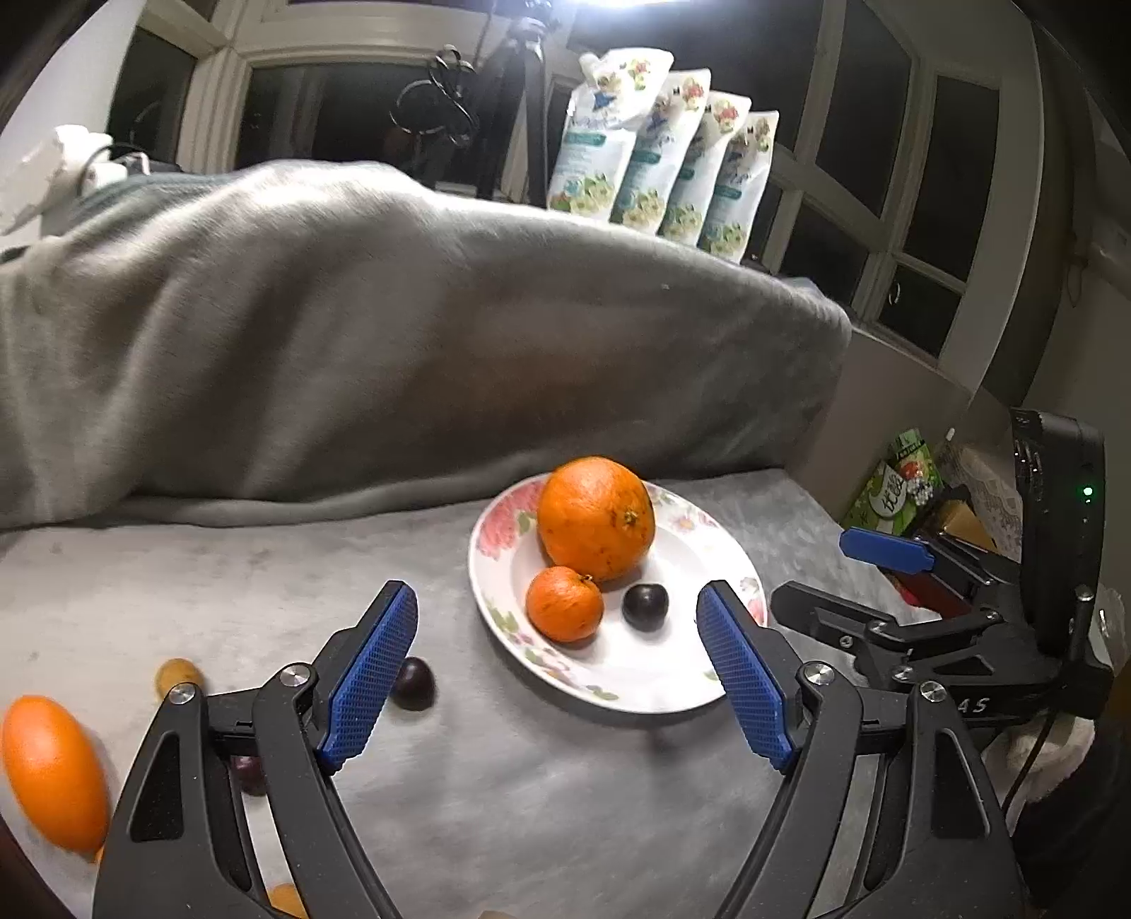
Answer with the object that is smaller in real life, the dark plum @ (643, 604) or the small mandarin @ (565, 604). dark plum
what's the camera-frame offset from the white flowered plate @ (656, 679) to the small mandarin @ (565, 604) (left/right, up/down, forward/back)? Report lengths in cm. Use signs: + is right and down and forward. (-4.7, -4.3, 0.2)
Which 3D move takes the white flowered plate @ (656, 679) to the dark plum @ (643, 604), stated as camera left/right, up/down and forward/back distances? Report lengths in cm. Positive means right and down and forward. (-0.3, -3.3, 3.1)
